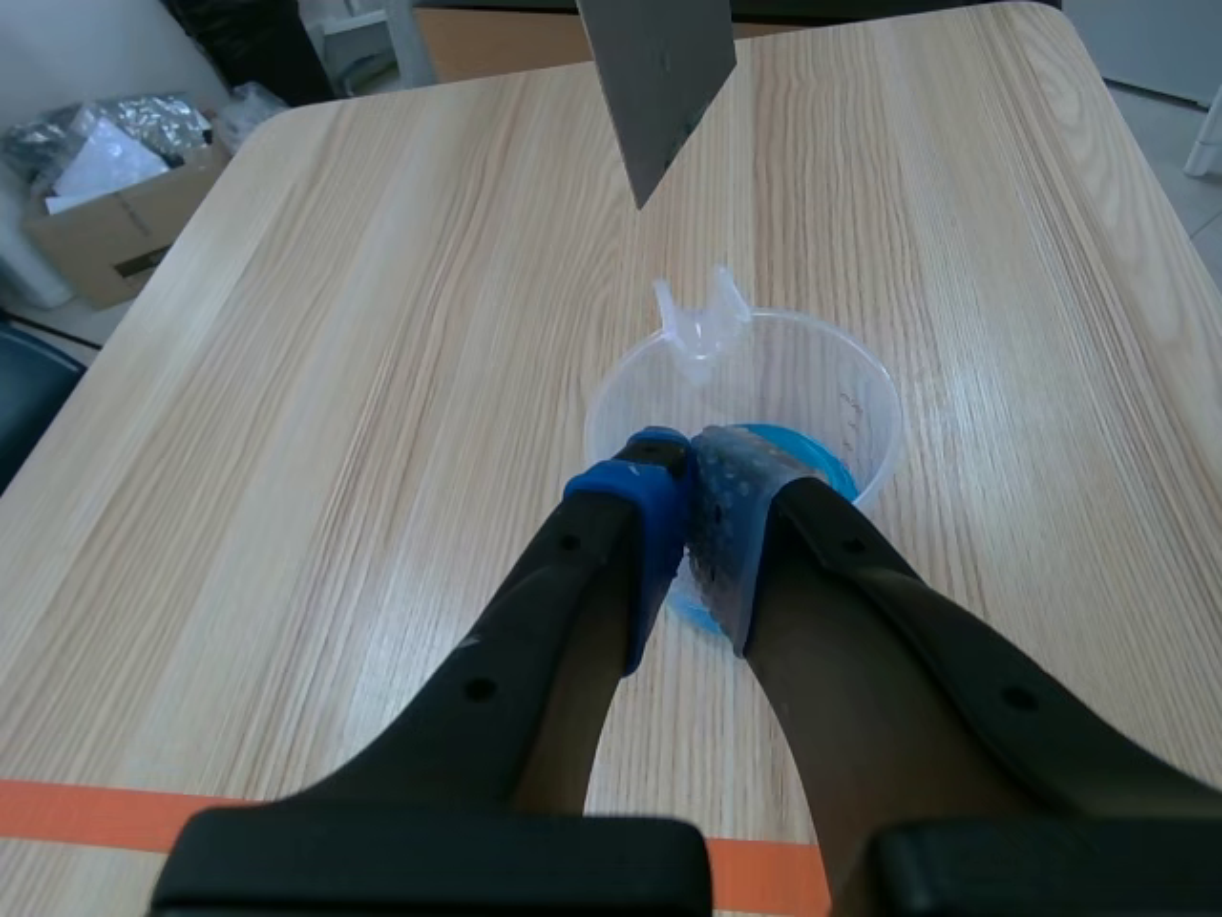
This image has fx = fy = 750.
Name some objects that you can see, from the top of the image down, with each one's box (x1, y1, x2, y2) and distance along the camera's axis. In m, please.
1. clear plastic bag: [216, 82, 288, 155], 1.855 m
2. cardboard box: [23, 143, 229, 306], 1.716 m
3. clear plastic cup: [584, 267, 901, 625], 0.256 m

